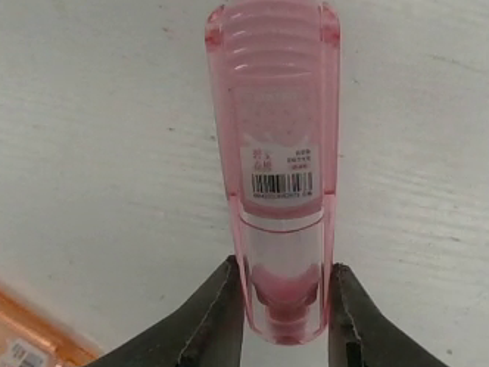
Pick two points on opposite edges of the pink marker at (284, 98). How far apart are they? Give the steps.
Real size ≈ 2.6 cm
Edge pixels: (212, 98), (338, 98)
Size in pixels = 338 - 212 = 126 px
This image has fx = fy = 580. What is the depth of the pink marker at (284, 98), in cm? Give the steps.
Distance = focal length × real size / size in pixels = 580 × 2.6 / 126 = 12.0 cm
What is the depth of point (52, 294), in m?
0.209
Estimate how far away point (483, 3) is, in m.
0.177
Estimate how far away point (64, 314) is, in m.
0.212
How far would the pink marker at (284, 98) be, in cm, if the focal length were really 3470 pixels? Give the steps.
Distance = focal length × real size / size in pixels = 3470 × 2.6 / 126 = 71.6 cm
